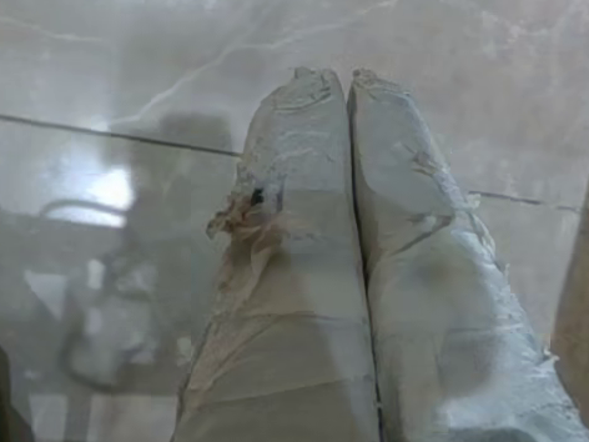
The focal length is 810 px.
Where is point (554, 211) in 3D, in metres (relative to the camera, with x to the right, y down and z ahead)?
(0.225, -0.010, 0.705)

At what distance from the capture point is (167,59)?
61.1 cm

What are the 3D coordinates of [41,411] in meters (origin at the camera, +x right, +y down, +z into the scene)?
(-0.207, 0.154, 0.668)

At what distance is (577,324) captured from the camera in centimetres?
70.7

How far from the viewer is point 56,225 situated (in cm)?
63.0

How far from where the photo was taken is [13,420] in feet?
2.186

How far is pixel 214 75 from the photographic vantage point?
620mm

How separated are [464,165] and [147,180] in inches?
10.43

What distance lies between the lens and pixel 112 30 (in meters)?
0.598

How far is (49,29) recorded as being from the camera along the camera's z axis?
590 millimetres

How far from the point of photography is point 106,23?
59.6 cm

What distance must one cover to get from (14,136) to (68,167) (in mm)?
47

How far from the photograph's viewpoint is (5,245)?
24.70 inches

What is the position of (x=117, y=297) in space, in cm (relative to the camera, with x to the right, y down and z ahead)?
(-14.3, 6.0, 65.4)
